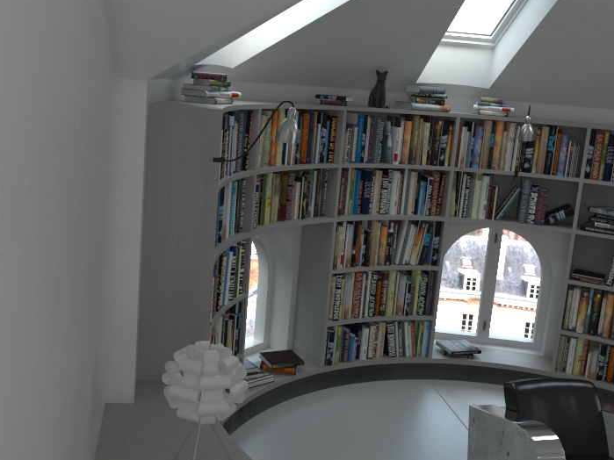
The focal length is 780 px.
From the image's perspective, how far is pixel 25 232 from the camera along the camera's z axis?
4.34 ft

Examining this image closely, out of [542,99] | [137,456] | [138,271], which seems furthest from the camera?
[542,99]

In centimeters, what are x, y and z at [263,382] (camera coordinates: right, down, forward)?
(-29, 103, 526)

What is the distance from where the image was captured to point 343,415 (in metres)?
5.29

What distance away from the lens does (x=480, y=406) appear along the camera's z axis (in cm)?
427

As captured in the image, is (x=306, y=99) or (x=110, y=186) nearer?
(x=110, y=186)

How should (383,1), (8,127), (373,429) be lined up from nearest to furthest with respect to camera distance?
1. (8,127)
2. (383,1)
3. (373,429)

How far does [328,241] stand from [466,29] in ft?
46.1

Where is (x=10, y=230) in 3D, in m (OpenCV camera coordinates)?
(-0.46, 0.00, 1.20)

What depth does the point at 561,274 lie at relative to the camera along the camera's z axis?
243 inches

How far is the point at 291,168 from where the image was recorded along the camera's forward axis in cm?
501

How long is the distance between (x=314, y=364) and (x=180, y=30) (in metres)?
3.37

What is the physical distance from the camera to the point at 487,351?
6307 millimetres

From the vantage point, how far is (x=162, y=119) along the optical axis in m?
3.61

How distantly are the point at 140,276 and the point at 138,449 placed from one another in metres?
0.88

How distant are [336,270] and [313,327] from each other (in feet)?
1.54

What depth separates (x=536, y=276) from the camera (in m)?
32.3

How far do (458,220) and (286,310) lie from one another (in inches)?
57.1

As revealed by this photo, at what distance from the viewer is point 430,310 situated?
19.6ft

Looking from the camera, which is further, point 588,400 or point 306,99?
point 306,99

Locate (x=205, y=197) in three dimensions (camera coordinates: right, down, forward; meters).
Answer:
(-0.49, -0.16, 3.72)

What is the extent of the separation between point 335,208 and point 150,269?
1950 mm

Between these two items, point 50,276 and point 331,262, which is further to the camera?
point 331,262
